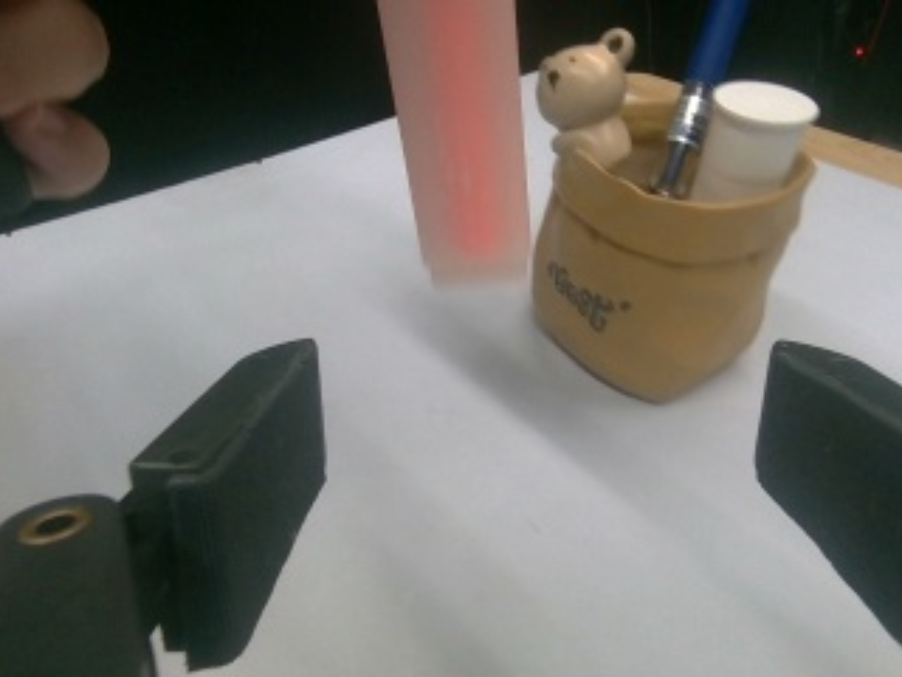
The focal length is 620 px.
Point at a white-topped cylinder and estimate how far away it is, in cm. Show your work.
Location: (754, 133)
Opposite edges: (705, 135), (796, 155)
Size in pixels = sqrt((796 - 705)^2 + (155 - 135)^2) = 93 px
Real size ≈ 2.5 cm
Depth = focal length * real size / size in pixels = 620 * 2.5 / 93 = 16.7 cm
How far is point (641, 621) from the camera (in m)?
0.157
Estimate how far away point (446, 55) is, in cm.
11.5
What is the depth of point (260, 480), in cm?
7.3
